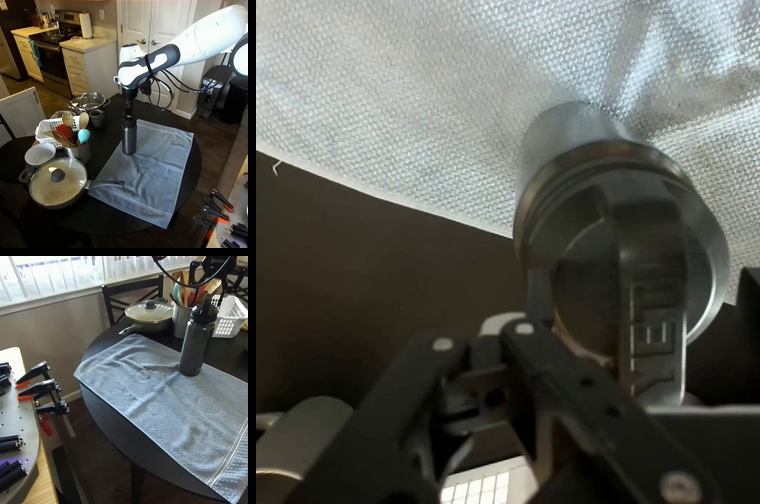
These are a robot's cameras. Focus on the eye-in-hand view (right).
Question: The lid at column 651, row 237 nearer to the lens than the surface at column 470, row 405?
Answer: no

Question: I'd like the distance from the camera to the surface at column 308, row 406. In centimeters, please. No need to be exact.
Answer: 48

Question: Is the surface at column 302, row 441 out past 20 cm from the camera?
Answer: yes

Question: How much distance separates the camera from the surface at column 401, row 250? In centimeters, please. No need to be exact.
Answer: 45

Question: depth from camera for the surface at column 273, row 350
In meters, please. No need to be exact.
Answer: 0.49

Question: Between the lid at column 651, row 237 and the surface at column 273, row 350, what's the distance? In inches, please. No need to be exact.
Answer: 17

